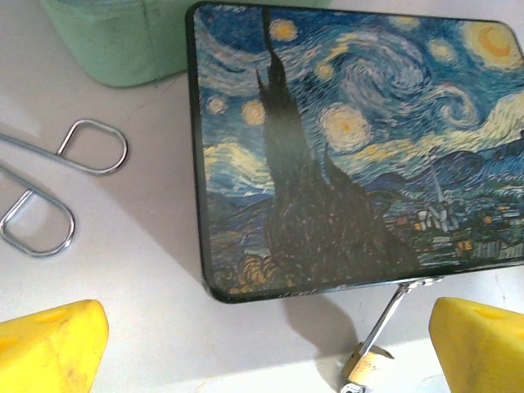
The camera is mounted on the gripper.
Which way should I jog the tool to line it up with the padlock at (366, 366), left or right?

Right.

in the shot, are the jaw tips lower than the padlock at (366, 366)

No.

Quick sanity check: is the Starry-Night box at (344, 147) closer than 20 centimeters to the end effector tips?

Yes.

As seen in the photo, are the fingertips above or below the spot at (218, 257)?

Below.

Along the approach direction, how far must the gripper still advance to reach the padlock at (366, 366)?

73 millimeters.

